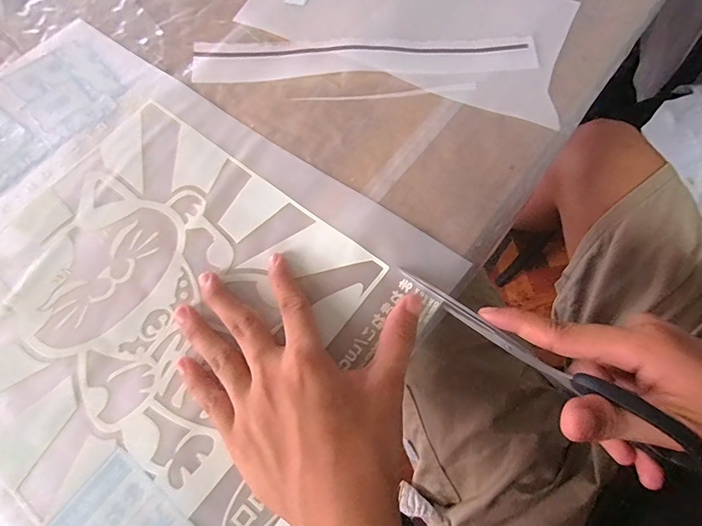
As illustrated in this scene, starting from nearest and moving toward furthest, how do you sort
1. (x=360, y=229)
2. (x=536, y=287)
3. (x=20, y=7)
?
(x=360, y=229) → (x=20, y=7) → (x=536, y=287)

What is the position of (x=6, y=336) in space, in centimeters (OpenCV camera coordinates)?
(-22.6, 4.9, 27.9)

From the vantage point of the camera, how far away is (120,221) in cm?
30.6

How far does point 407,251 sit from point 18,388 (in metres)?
0.27

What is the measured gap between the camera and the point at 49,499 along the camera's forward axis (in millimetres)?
242

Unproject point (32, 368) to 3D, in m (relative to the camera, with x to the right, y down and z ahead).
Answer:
(-0.203, 0.068, 0.270)

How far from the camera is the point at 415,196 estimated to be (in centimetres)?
29.0

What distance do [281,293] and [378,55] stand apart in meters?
0.22

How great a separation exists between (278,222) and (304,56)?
0.524ft

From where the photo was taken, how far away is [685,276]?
14.32 inches

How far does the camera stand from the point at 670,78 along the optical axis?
2.465 ft

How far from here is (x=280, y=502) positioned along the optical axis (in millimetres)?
207

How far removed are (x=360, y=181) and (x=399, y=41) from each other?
0.474 ft

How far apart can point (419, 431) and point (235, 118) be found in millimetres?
310

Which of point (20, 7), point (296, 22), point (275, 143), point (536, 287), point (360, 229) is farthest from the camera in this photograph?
point (536, 287)

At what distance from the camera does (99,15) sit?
0.40 metres

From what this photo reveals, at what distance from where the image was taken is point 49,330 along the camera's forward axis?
27.8cm

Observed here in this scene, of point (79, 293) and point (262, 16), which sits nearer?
point (79, 293)

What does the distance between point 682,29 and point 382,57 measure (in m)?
0.71

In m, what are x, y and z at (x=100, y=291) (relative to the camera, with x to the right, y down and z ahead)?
(-0.171, 0.019, 0.287)

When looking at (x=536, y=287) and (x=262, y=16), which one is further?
(x=536, y=287)

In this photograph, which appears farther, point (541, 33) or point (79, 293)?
point (541, 33)

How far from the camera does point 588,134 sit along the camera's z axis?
421 millimetres
